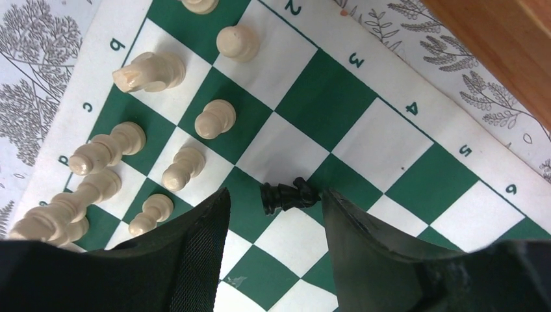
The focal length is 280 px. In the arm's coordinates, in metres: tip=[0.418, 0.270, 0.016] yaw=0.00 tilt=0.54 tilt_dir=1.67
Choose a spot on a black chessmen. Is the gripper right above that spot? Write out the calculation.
Black chessmen: at (282, 196)
Spot straight below the gripper: (276, 191)
Offset right in the picture ≈ 0.003 m
Offset up in the picture ≈ -0.002 m
Picture right, in the arm's axes = (cos(yaw), sin(yaw)) = (cos(0.00), sin(0.00)) = (1.000, 0.000)
Picture up, in the arm's axes = (-sin(yaw), cos(yaw)) = (0.000, 1.000)
Move = offset right · picture right + offset up · picture up = 0.003 · (1.000, 0.000) + (-0.002) · (0.000, 1.000) = (0.003, -0.002) m
Target = tip + move = (0.418, 0.270) + (0.003, -0.002) = (0.421, 0.268) m
Distance to move = √(0.003² + (-0.002)²) = 0.004 m
Lined up (within 0.02 m)? 0.004 < 0.02, so yes
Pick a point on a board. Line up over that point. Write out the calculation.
Board: at (347, 125)
Spot straight below the gripper: (276, 191)
Offset right in the picture ≈ 0.036 m
Offset up in the picture ≈ 0.036 m
Picture right, in the arm's axes = (cos(yaw), sin(yaw)) = (cos(0.00), sin(0.00)) = (1.000, 0.000)
Picture up, in the arm's axes = (-sin(yaw), cos(yaw)) = (0.000, 1.000)
Move = offset right · picture right + offset up · picture up = 0.036 · (1.000, 0.000) + 0.036 · (0.000, 1.000) = (0.036, 0.036) m
Target = tip + move = (0.418, 0.270) + (0.036, 0.036) = (0.454, 0.306) m
Distance to move = √(0.036² + 0.036²) = 0.051 m
Lined up already (within 0.02 m)? 0.051 ≥ 0.02, so no
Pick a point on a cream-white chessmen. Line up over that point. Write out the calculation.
Cream-white chessmen: at (154, 73)
Spot straight below the gripper: (276, 191)
Offset right in the picture ≈ -0.046 m
Offset up in the picture ≈ 0.063 m
Picture right, in the arm's axes = (cos(yaw), sin(yaw)) = (cos(0.00), sin(0.00)) = (1.000, 0.000)
Picture up, in the arm's axes = (-sin(yaw), cos(yaw)) = (0.000, 1.000)
Move = offset right · picture right + offset up · picture up = -0.046 · (1.000, 0.000) + 0.063 · (0.000, 1.000) = (-0.046, 0.063) m
Target = tip + move = (0.418, 0.270) + (-0.046, 0.063) = (0.372, 0.333) m
Distance to move = √((-0.046)² + 0.063²) = 0.078 m
Lined up already (within 0.02 m)? 0.078 ≥ 0.02, so no
